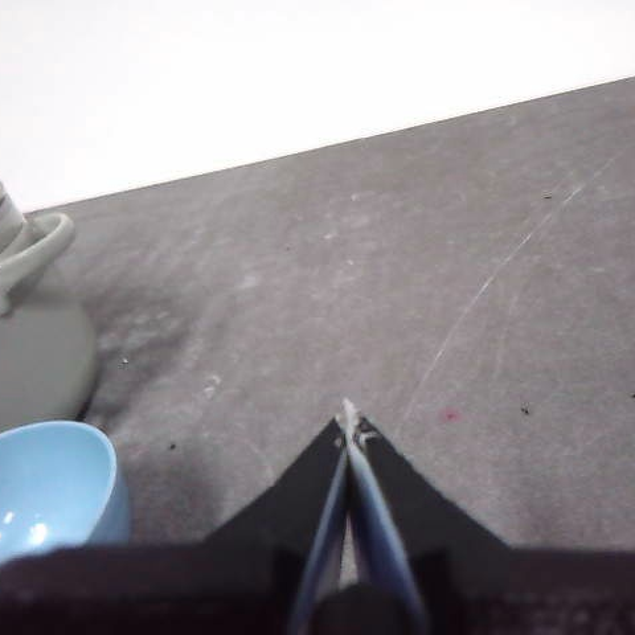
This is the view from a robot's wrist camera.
<question>From the hand camera, give the plate at (8, 509)'s vertical offset from the gripper centerline.</question>
<answer>12.0 cm down</answer>
<question>With respect to the gripper, is the plate at (8, 509) located on the left or on the right?</question>
<answer>left</answer>
<question>Going 18 cm along the direction the fingers point: short of the plate at (8, 509) still?</question>
<answer>no</answer>
